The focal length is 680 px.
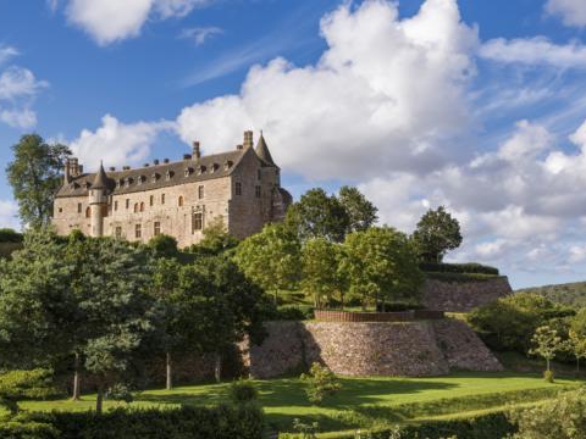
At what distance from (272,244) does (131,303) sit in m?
25.0

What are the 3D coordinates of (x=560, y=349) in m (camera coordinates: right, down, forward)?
(20.84, 10.13, 54.24)

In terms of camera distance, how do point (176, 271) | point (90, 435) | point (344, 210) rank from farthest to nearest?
1. point (344, 210)
2. point (176, 271)
3. point (90, 435)

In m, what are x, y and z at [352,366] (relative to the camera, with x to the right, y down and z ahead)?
(3.84, 9.57, 44.68)

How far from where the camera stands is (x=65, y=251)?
31.2 metres

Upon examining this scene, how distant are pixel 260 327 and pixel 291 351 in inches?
191

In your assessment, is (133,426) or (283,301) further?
(283,301)

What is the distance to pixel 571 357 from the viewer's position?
55805mm

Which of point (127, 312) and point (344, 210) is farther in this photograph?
point (344, 210)

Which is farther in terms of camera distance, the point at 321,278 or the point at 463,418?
the point at 321,278

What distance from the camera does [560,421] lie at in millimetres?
27882

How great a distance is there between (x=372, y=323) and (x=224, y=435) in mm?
19064

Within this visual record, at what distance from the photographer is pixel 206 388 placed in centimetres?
3932

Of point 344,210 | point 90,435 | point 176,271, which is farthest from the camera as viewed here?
point 344,210

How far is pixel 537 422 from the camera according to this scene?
1094 inches

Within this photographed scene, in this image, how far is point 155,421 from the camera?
28.1 metres

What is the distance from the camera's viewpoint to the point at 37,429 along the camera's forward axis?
943 inches

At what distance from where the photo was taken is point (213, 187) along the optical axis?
3070 inches

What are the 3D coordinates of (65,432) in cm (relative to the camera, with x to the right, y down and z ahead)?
(-897, 840, 2658)

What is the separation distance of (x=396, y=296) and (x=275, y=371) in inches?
734

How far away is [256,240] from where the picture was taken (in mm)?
57016

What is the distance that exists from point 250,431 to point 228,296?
12.5 metres

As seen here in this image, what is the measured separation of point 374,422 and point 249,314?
38.1 ft
